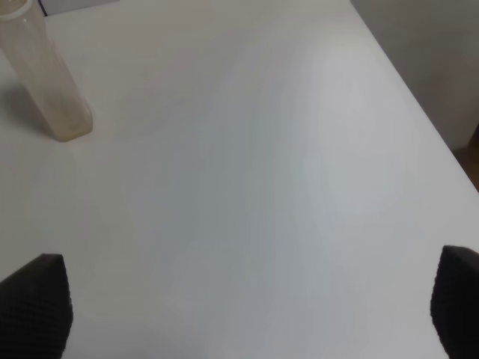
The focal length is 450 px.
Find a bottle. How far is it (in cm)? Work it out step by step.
Location: (34, 57)
Endpoints: (20, 78), (60, 58)
Size in pixels = √((60 − 20)² + (78 − 58)²) = 45 px
Physical size ≈ 4.1 cm
Distance from the camera = focal length × physical size / size in pixels = 450 × 4.1 / 45 = 41.0 cm
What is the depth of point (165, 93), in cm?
51.6
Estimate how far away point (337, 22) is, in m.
0.574
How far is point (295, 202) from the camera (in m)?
0.408
